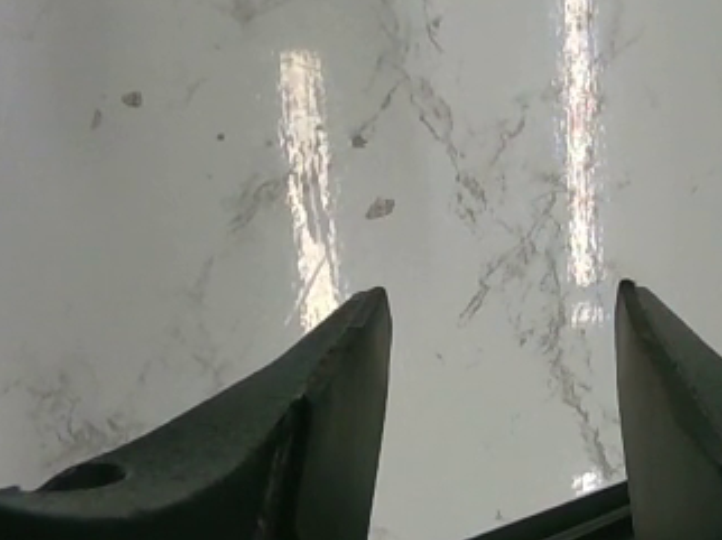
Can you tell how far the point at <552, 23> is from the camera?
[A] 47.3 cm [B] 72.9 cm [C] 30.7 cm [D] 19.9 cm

C

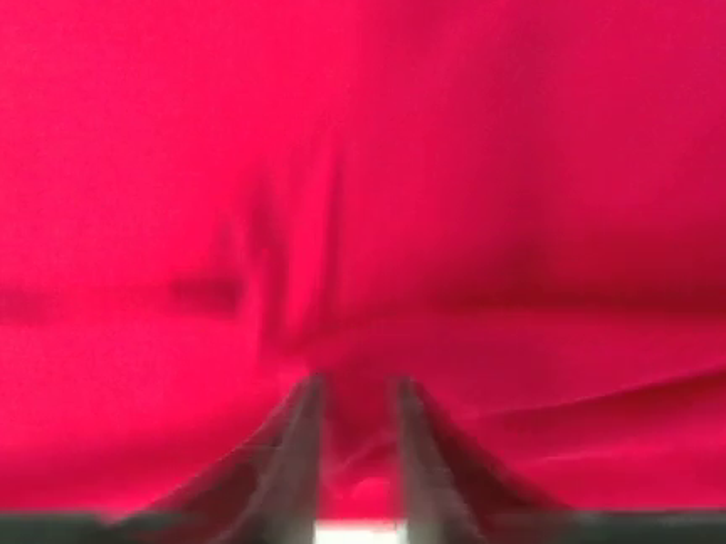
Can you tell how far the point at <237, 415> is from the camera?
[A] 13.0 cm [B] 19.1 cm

B

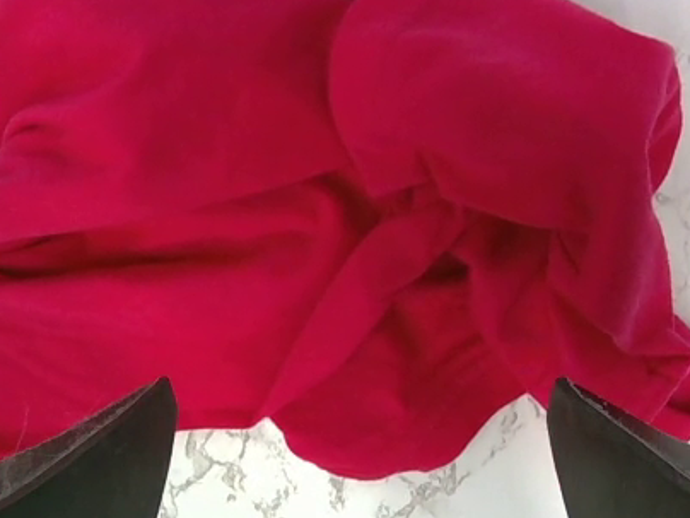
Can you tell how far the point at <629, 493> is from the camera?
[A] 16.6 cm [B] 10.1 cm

B

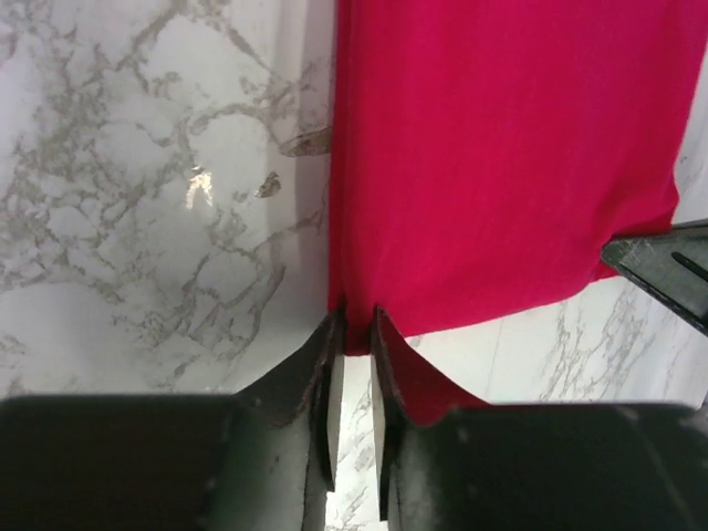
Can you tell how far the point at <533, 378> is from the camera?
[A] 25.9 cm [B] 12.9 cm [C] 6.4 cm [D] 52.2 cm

A

